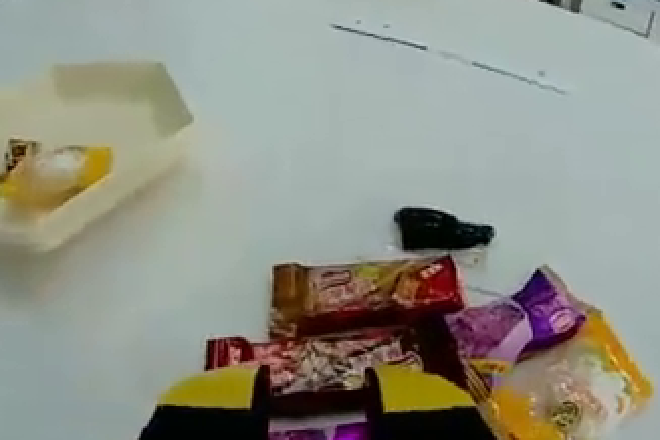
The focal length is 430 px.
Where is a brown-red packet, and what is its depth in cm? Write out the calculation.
Pixel: (356, 293)
Opposite edges: (273, 301), (461, 292)
Apparent size = sqrt((461 - 273)**2 + (301 - 292)**2) = 188 px
True size ~ 8.0 cm
Distance = focal length * true size / apparent size = 430 * 8.0 / 188 = 18.3 cm
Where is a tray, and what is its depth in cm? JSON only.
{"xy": [124, 105], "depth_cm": 30.5}
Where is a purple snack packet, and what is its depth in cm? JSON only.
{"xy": [539, 317], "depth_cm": 15.6}
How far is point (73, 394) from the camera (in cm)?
13.2
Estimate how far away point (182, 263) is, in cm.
19.4
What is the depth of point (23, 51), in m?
0.458
